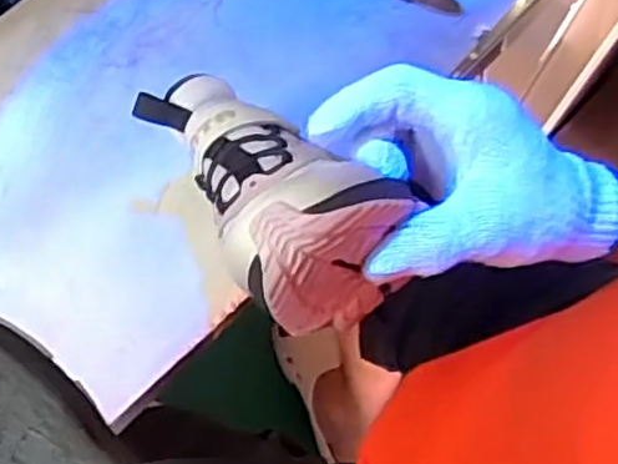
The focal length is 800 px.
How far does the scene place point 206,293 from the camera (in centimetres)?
53.3

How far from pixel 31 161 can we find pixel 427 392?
12.67 inches

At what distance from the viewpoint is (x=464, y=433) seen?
0.487 m

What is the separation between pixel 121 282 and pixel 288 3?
0.900 feet

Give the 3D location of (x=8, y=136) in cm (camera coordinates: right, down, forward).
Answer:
(-22.2, -7.0, 56.2)

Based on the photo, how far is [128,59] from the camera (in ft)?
1.988

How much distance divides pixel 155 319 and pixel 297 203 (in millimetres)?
217

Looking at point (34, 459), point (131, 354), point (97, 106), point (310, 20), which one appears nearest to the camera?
point (34, 459)

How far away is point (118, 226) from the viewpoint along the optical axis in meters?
0.554

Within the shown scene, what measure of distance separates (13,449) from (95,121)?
35.2 cm

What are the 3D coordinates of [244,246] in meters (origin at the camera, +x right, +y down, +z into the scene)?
(-0.029, 0.006, 0.355)

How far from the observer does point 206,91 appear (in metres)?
0.471

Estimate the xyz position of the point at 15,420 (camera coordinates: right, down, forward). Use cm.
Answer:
(-10.4, 6.7, 27.4)

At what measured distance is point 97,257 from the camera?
0.543 metres

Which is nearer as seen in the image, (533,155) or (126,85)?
(533,155)

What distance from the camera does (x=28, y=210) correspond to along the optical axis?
54.7 cm

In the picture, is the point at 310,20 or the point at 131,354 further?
the point at 310,20

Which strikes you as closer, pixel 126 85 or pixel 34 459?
pixel 34 459

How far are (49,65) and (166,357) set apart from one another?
247 mm

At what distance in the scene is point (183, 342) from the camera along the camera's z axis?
0.523 meters

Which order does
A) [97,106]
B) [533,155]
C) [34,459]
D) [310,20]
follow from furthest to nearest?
[310,20] → [97,106] → [533,155] → [34,459]

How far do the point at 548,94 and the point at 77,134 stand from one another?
565 millimetres

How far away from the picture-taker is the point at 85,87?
590 millimetres
